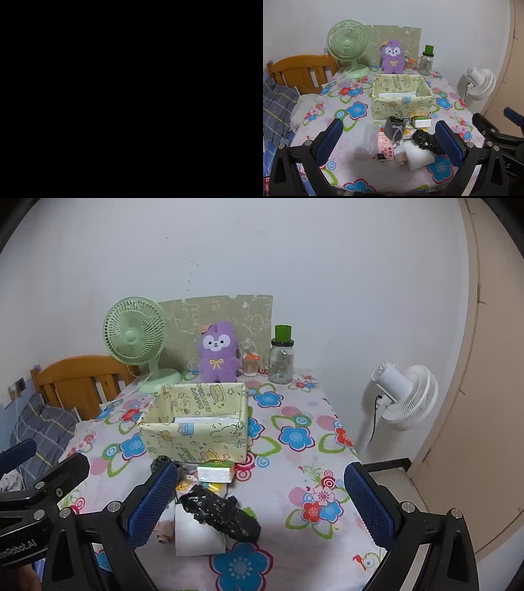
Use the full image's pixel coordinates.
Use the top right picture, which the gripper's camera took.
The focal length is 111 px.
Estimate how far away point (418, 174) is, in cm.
21.5
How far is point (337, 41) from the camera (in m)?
0.459
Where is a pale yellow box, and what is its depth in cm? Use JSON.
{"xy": [402, 104], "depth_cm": 33.7}
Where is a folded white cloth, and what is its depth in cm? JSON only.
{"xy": [417, 157], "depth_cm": 24.0}
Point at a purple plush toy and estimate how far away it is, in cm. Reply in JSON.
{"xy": [392, 57], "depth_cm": 63.5}
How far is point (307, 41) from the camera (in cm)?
62.3
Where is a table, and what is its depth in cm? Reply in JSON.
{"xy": [355, 165], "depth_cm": 23.1}
